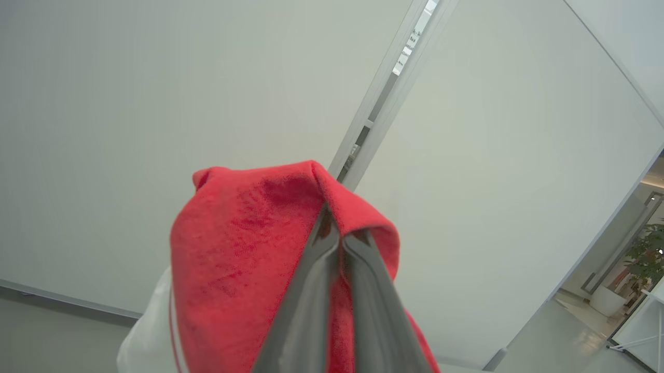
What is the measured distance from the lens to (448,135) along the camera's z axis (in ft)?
2.12

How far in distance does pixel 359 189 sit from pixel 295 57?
337mm

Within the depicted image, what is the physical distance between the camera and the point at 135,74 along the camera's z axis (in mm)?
462

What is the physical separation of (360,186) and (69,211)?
26.01 inches

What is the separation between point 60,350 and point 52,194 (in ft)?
1.13

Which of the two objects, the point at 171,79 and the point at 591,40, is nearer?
the point at 171,79

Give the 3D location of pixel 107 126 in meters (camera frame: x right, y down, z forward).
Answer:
(-0.445, -0.117, 0.486)

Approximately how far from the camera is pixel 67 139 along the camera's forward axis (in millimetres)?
477

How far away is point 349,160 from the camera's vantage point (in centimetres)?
62.8

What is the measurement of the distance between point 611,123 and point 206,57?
1.11 m

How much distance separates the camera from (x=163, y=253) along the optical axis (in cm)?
60.4

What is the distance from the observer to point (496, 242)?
0.81 meters

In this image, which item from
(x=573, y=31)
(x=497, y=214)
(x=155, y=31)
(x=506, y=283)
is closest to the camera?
(x=155, y=31)

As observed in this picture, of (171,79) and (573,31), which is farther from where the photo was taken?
(573,31)

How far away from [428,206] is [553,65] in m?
0.47

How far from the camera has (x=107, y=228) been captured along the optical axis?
55.6cm

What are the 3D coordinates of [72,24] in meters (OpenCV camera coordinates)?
(-0.455, -0.284, 0.411)

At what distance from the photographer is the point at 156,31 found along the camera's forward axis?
443mm

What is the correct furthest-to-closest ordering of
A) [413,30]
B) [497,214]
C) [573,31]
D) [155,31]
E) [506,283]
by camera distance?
[506,283] → [497,214] → [573,31] → [413,30] → [155,31]

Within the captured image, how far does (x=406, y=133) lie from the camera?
624 millimetres

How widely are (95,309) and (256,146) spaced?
0.61m

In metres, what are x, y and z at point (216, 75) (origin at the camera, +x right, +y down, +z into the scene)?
(-0.228, -0.217, 0.492)

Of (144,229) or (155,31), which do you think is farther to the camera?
(144,229)
